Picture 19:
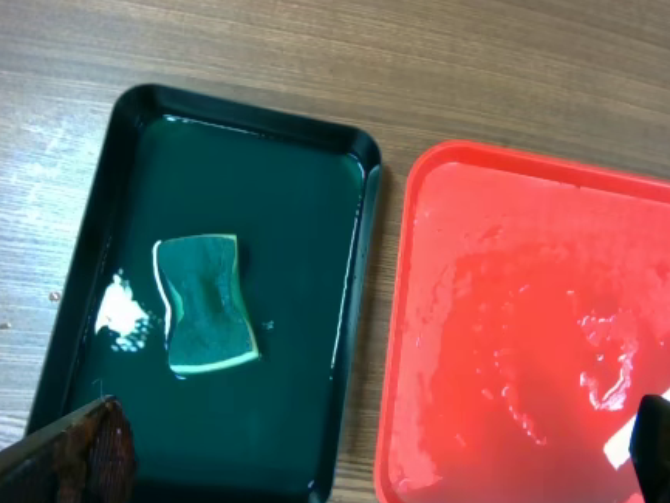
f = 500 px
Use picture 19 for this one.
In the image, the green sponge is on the left.
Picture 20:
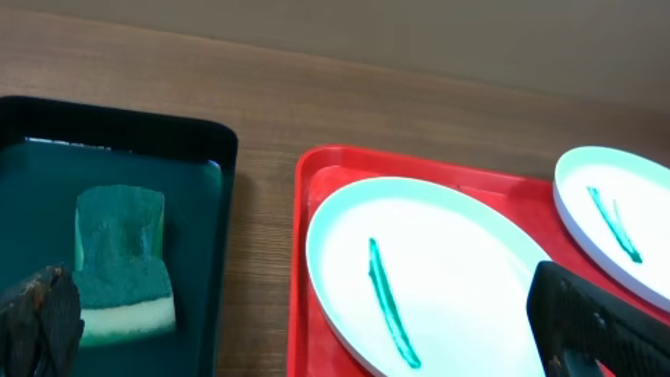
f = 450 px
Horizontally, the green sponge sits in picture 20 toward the left.
